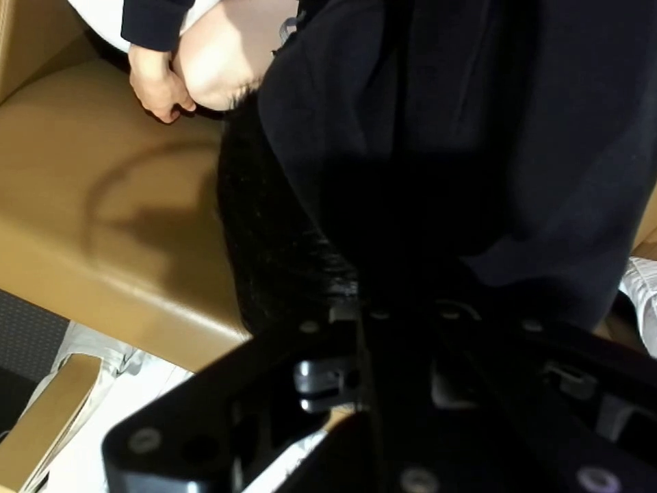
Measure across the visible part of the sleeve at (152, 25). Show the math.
True span: about 7.3 cm
Edges: (122, 25), (181, 25)
Span in the image = 181 - 122 = 59 px
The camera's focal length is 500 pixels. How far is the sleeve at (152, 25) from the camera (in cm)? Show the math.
Depth = focal length * true span / span in the image = 500 * 7.3 / 59 = 61.9 cm
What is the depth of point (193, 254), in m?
0.728
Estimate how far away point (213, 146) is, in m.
0.841
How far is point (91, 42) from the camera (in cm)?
94.2
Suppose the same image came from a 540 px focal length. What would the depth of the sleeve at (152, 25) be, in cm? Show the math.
Depth = focal length * true span / span in the image = 540 * 7.3 / 59 = 66.8 cm
